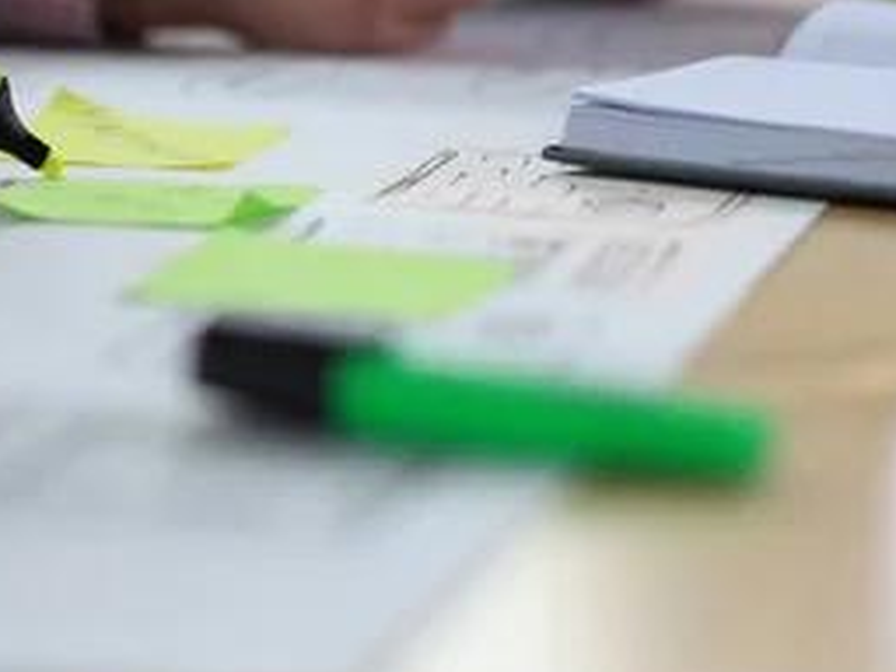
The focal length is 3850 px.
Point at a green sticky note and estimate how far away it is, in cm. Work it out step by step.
Position in the image: (323, 281)
Edges: (148, 278), (509, 281)
Size in pixels = sqrt((509 - 148)^2 + (281 - 278)^2) = 361 px
Actual size ≈ 8.5 cm
Distance = focal length * actual size / size in pixels = 3850 * 8.5 / 361 = 90.7 cm
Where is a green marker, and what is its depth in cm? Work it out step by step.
Position in the image: (481, 407)
Edges: (201, 358), (761, 456)
Size in pixels = sqrt((761 - 201)^2 + (456 - 358)^2) = 569 px
Actual size ≈ 11.4 cm
Distance = focal length * actual size / size in pixels = 3850 * 11.4 / 569 = 77.1 cm
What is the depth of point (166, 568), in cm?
71.1
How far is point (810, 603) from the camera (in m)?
0.720
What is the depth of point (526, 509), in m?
0.747
